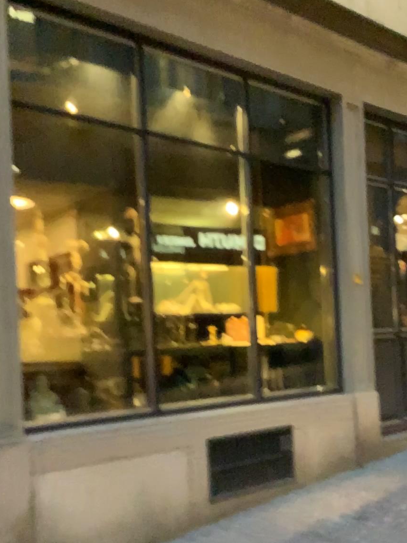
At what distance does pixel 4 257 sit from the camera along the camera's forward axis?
3.28 metres

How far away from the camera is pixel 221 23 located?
4.38 m

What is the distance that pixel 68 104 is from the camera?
4.28 m

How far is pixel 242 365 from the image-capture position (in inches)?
179

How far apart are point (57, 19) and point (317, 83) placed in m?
1.97

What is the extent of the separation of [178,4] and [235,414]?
2.22 metres

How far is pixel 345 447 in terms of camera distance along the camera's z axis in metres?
4.81

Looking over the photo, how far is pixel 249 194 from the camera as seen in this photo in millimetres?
4583

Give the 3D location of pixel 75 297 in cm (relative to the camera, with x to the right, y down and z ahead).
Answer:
(-70, 14, 417)

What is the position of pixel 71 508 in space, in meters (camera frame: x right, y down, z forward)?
(-0.59, 1.05, 3.35)

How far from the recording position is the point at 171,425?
3.85m

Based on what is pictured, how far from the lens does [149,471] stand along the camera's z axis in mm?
3722

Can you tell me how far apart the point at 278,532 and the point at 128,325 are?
4.37 feet

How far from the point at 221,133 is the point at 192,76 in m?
0.36

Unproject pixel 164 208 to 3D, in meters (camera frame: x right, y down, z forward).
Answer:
(-0.21, -0.33, 4.09)

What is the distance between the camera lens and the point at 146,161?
4.06 m
